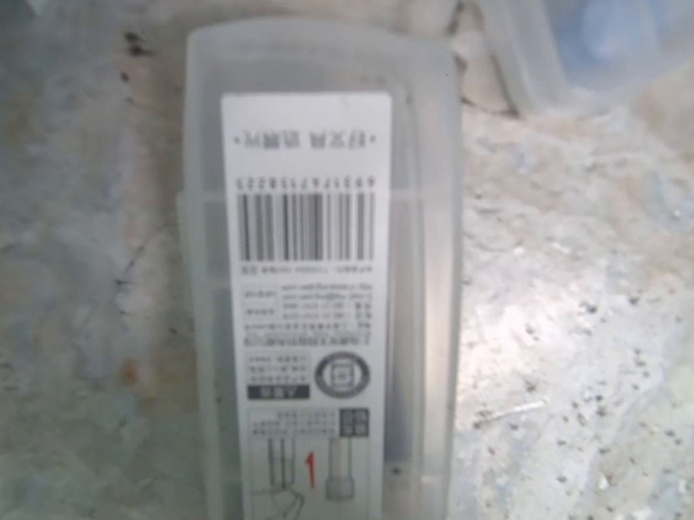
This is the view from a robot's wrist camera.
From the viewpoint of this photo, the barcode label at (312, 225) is 0.07 metres away.
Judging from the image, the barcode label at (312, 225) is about 0.02 metres long.
